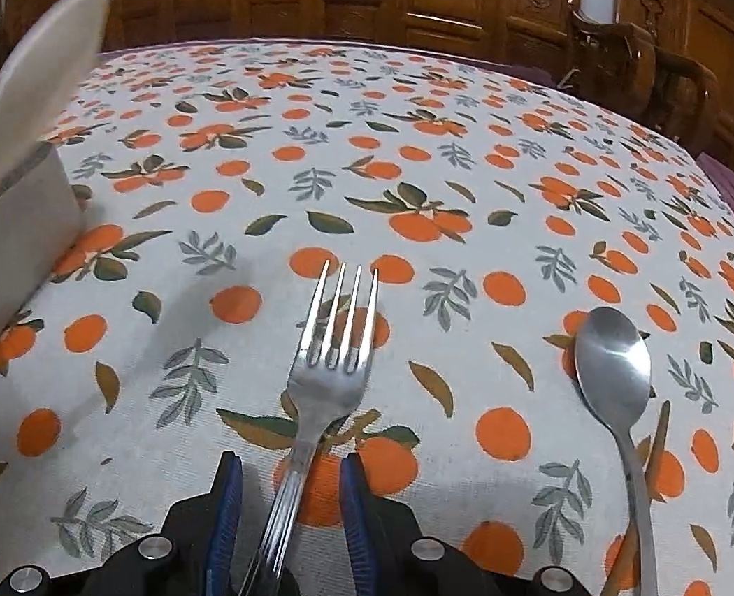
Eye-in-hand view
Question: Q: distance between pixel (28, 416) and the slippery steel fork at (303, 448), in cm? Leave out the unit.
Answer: 10.9

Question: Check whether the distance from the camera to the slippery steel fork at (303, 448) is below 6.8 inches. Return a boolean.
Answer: True

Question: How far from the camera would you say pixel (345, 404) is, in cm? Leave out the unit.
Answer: 14.3

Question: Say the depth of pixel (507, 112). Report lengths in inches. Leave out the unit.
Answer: 14.7

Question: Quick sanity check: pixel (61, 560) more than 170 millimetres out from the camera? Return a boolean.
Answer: False

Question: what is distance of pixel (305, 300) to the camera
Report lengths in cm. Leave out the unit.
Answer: 17.6

